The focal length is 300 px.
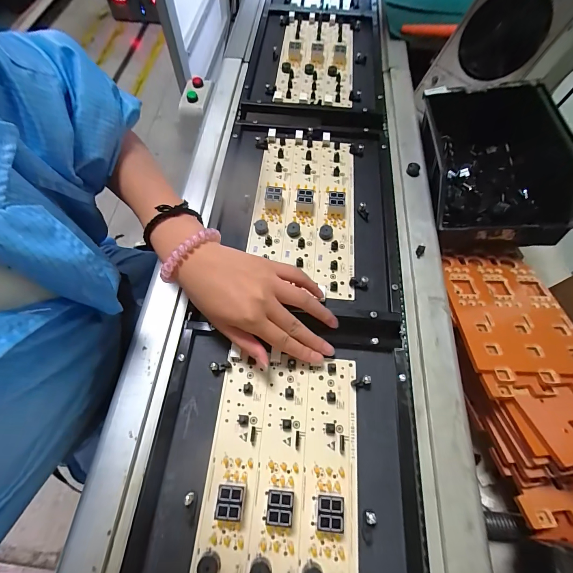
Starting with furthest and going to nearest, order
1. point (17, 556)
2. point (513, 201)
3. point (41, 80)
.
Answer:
point (17, 556) → point (513, 201) → point (41, 80)

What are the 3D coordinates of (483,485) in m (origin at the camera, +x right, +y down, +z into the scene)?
(0.229, 0.231, 0.348)

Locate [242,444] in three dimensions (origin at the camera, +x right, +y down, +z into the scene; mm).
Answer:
(-41, 145, 276)

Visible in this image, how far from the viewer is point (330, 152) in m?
0.443

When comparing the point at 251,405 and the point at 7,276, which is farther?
the point at 251,405

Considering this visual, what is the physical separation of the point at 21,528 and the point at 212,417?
1004 millimetres

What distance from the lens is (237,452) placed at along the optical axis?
272mm

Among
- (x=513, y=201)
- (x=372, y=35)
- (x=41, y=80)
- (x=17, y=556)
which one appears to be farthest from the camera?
(x=17, y=556)

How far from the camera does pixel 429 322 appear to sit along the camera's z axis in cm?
31.7

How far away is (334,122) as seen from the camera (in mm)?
463

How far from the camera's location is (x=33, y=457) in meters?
0.241

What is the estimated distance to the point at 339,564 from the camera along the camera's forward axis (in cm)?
23.8

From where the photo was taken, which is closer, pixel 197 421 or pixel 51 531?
pixel 197 421

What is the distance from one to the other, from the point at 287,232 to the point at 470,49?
0.453m

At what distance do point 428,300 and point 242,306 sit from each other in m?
0.208

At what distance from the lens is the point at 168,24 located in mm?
825

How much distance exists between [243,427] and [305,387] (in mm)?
70

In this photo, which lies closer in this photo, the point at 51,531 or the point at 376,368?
the point at 376,368

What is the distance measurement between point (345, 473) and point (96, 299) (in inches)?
10.50

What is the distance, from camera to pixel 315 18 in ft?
1.995

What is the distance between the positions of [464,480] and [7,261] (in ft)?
1.249

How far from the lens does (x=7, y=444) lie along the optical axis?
0.215 meters

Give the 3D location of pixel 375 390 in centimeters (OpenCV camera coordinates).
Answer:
(8.9, 10.4, 29.8)
